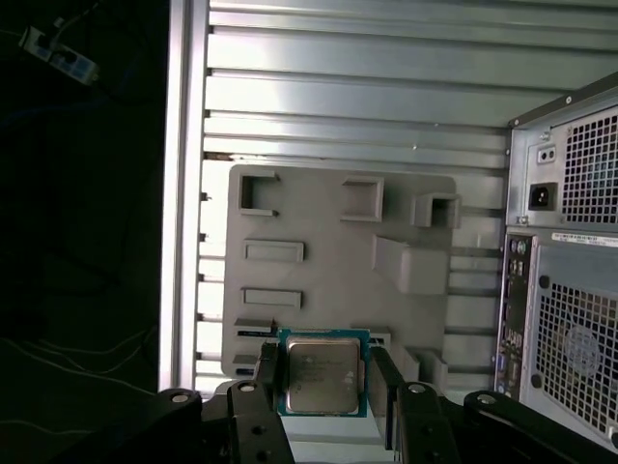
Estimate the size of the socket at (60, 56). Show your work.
True size: about 24.7 cm
Edges: (23, 35), (95, 77)
Size in pixels = sqrt((95 - 23)^2 + (77 - 35)^2) = 83 px
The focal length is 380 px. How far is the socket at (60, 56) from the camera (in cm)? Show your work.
Depth = focal length * true size / size in pixels = 380 * 24.7 / 83 = 113.1 cm
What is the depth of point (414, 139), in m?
0.370
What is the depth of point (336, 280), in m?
0.371
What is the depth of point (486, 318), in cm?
37.9
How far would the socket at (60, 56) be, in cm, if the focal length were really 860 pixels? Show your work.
Depth = focal length * true size / size in pixels = 860 * 24.7 / 83 = 255.9 cm
